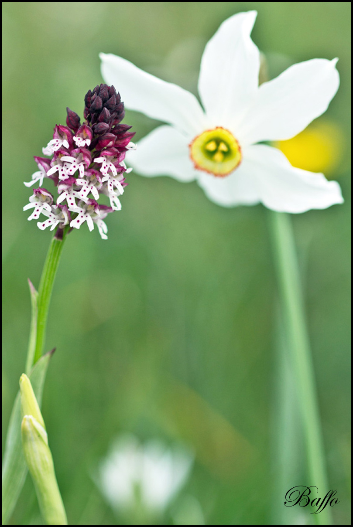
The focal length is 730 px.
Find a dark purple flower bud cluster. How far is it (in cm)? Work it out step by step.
Position in the image: (83, 165)
Opposite edges: (57, 235), (114, 88)
Apparent size = √((114 − 57)² + (235 − 88)²) = 158 px
Physical size ≈ 2.9 cm
Depth = focal length × physical size ÷ apparent size = 730 × 2.9 ÷ 158 = 13.4 cm
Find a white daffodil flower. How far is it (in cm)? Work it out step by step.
Position in the image: (232, 123)
Opposite edges: (101, 72), (340, 190)
Apparent size = √((340 − 101)² + (190 − 72)²) = 267 px
Physical size ≈ 6.4 cm
Depth = focal length × physical size ÷ apparent size = 730 × 6.4 ÷ 267 = 17.5 cm
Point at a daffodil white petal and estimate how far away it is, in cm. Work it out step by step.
Position in the image: (229, 69)
Opposite edges: (217, 125), (241, 13)
Apparent size = √((241 − 217)² + (125 − 13)²) = 115 px
Physical size ≈ 2.6 cm
Depth = focal length × physical size ÷ apparent size = 730 × 2.6 ÷ 115 = 16.5 cm
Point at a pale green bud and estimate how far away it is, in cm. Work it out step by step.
Position in the image: (39, 458)
Opposite edges: (22, 375), (55, 524)
Apparent size = √((55 − 22)² + (524 − 375)²) = 153 px
Physical size ≈ 3.0 cm
Depth = focal length × physical size ÷ apparent size = 730 × 3.0 ÷ 153 = 14.3 cm
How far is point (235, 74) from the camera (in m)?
0.167
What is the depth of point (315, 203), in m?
0.174
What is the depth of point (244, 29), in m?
0.164
